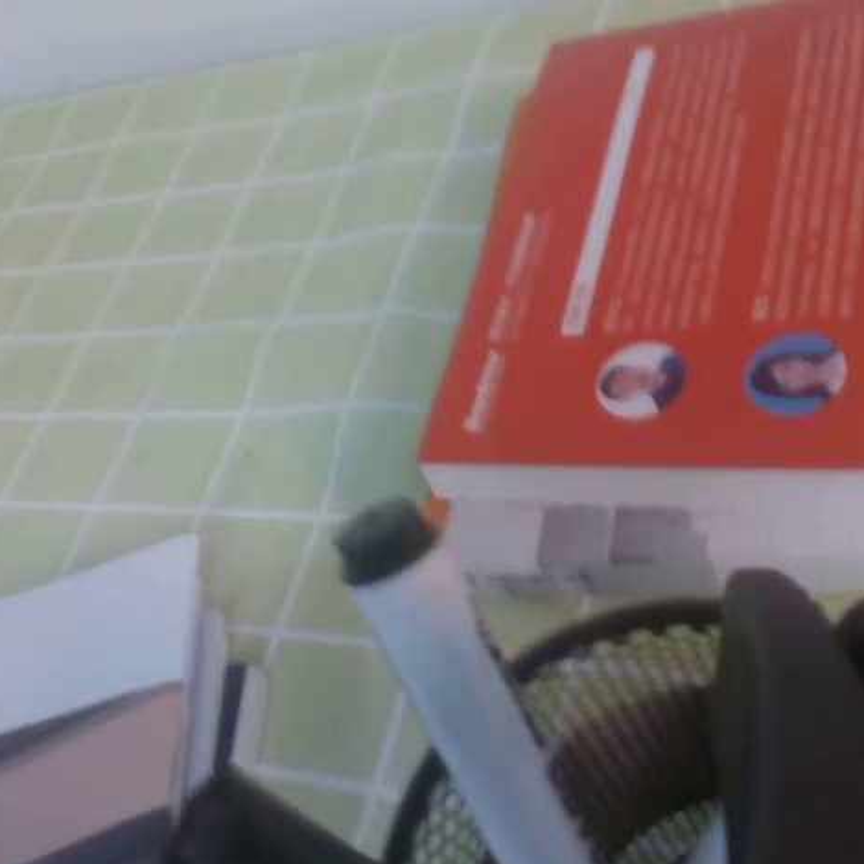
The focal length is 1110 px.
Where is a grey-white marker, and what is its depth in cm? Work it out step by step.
Location: (452, 699)
Endpoints: (426, 725), (507, 681)
Span in pixels = sqrt((507 - 426)^2 + (725 - 681)^2) = 92 px
Physical span: about 1.3 cm
Distance = focal length * physical span / span in pixels = 1110 * 1.3 / 92 = 15.7 cm
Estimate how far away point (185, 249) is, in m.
0.48
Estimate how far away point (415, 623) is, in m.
0.15
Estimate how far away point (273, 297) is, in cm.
43.5
